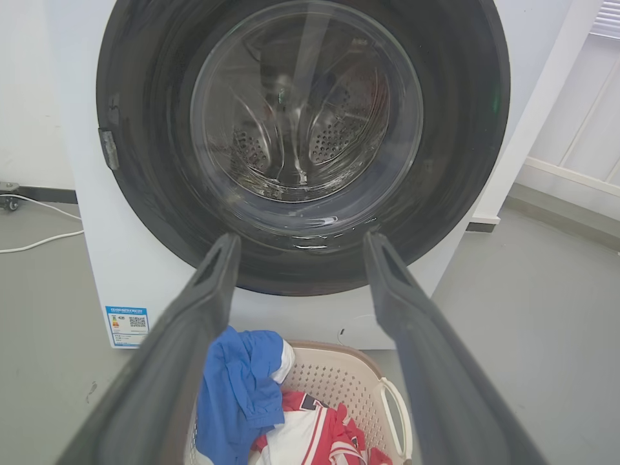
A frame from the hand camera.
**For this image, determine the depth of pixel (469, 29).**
around 33.0 cm

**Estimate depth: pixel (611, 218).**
around 152.7 cm

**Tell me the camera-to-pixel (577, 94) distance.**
around 144.9 cm

